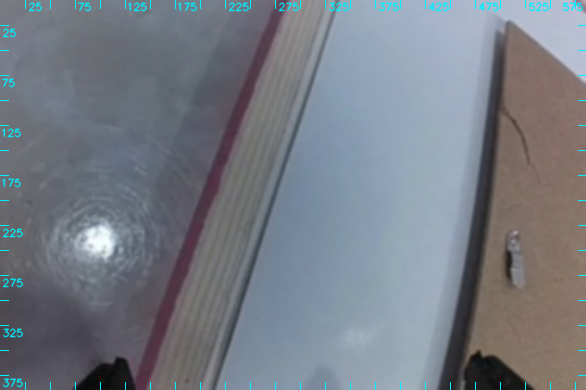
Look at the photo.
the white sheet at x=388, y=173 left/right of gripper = right
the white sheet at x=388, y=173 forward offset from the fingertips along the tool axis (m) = 0.104
